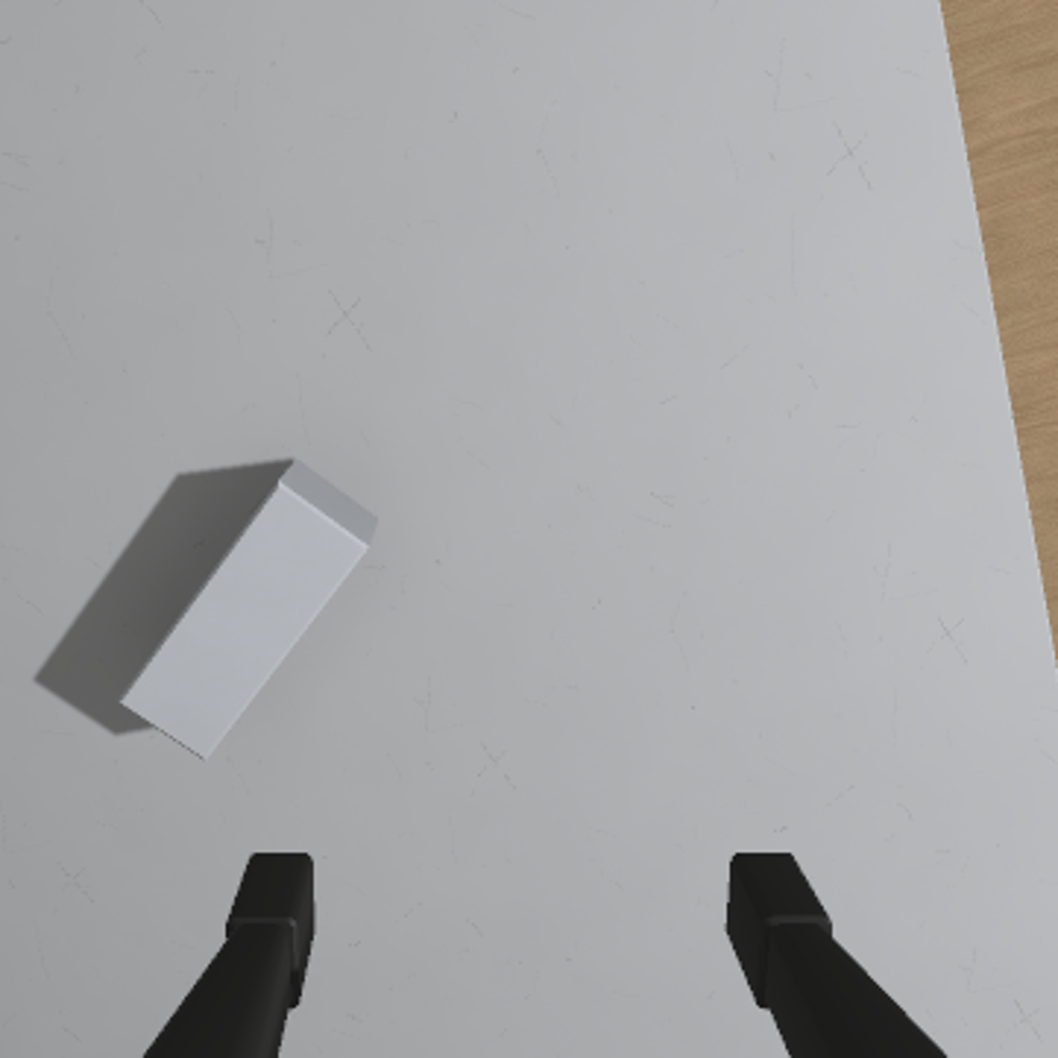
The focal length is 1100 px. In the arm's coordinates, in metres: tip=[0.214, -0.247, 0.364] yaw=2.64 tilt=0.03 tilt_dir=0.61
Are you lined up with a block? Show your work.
Block: pixel (250, 611)
Going straight down, the gripper lands at: (485, 479)
Error right in the picture: about -0.091 m
Error up in the picture: about -0.042 m
Picture right, in the arm's axes = (cos(yaw), sin(yaw)) = (cos(2.64), sin(2.64)) = (-0.877, 0.481)
Picture up, in the arm's axes = (-sin(yaw), cos(yaw)) = (-0.481, -0.877)
Move = error right * picture right + error up * picture up = -0.091 * (-0.877, 0.481) + (-0.042) * (-0.481, -0.877) = (0.100, -0.007) m
Target = tip + move = (0.214, -0.247) + (0.100, -0.007) = (0.314, -0.254) m
Distance to move = sqrt(0.100^2 + (-0.007)^2) = 0.100 m
Lined up (within 0.02 m)? 0.100 >= 0.02, so no
